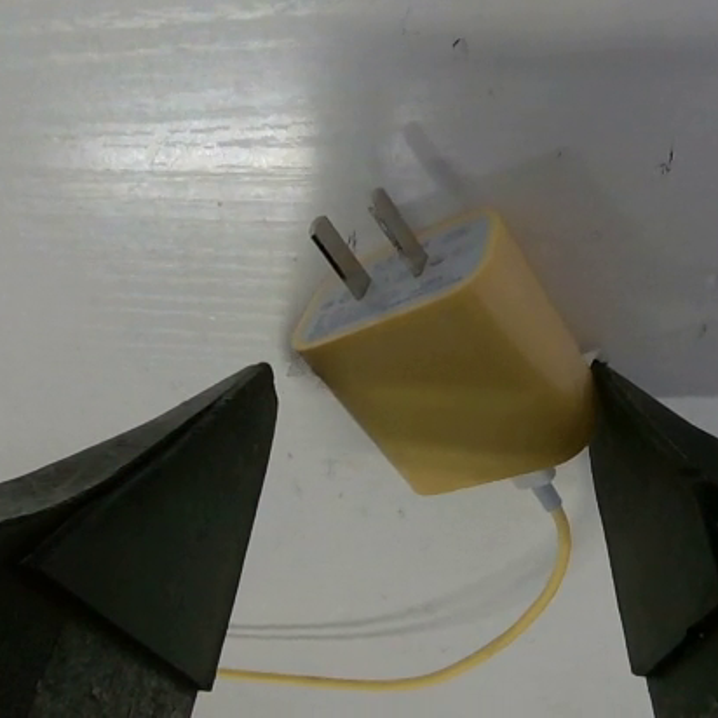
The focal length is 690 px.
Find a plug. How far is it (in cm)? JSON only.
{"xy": [443, 344], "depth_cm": 11.5}
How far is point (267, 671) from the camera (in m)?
0.25
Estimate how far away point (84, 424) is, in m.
0.18
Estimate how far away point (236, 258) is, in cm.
14.1
